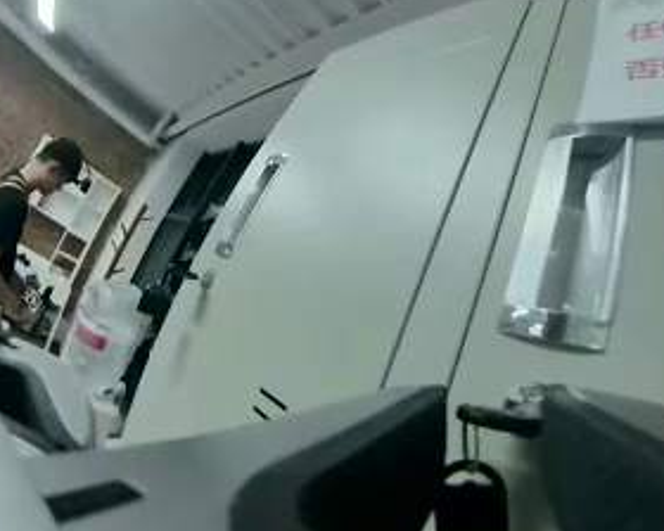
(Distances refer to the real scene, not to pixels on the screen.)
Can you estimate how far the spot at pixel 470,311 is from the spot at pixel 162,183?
Approximately 4.227 m

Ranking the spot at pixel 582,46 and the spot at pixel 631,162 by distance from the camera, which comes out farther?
The spot at pixel 582,46

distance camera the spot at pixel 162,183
Approximately 3.855 m

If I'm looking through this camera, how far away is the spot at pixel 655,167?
Approximately 0.098 m

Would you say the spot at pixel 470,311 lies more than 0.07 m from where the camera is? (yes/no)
Yes

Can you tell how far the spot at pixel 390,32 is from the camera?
Approximately 0.346 m

